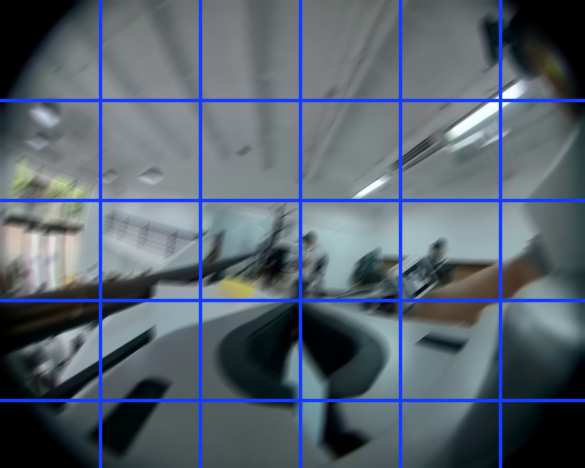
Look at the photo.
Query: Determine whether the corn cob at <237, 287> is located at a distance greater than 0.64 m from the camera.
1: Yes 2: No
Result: 2
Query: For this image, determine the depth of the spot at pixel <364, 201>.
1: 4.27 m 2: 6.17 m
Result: 1
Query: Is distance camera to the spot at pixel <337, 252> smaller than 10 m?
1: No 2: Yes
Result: 2
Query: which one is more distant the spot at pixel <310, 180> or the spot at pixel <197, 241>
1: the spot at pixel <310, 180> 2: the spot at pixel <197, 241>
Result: 1
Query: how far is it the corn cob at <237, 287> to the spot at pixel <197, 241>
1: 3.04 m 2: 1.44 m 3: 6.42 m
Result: 1
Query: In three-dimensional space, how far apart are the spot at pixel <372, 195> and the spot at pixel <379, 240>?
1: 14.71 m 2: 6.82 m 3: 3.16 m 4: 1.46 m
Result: 4
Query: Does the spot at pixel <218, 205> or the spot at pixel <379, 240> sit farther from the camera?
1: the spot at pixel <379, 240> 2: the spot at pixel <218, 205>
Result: 2
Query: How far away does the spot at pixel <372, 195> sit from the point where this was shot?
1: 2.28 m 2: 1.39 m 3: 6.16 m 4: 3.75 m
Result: 4
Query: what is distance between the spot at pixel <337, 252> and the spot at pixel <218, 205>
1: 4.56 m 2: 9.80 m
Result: 1
